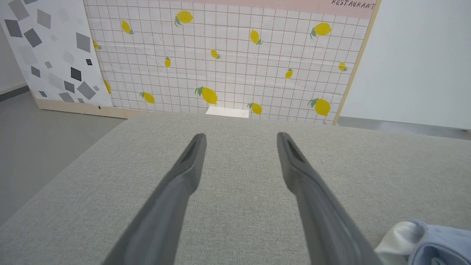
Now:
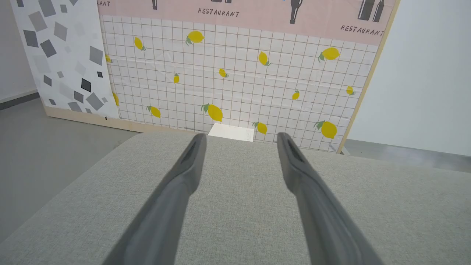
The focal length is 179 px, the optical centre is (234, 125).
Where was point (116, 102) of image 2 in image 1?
[108, 90]
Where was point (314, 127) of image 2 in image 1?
[308, 105]
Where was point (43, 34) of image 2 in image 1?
[26, 23]
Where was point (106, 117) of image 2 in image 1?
[99, 106]
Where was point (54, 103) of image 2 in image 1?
[45, 95]
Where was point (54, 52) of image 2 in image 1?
[40, 41]
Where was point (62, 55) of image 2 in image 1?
[48, 43]
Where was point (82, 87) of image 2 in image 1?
[72, 76]
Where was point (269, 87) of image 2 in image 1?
[262, 66]
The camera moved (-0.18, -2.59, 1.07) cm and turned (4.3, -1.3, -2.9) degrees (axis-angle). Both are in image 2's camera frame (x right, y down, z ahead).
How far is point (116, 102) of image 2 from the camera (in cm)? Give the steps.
Same point in image 1: (108, 90)
Lens distortion: small
Corrected for the turn = (108, 90) rotated by (-4.3, 1.3, 2.9) degrees = (117, 98)
Disparity in y = 98 - 102 = -4 px, too small to triangulate
Estimated depth ~ 103.1 cm
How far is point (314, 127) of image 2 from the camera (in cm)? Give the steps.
Same point in image 1: (308, 105)
Lens distortion: small
Corrected for the turn = (308, 105) rotated by (-4.3, 1.3, 2.9) degrees = (313, 122)
Disparity in y = 122 - 127 = -5 px, too small to triangulate
Estimated depth ~ 91.9 cm
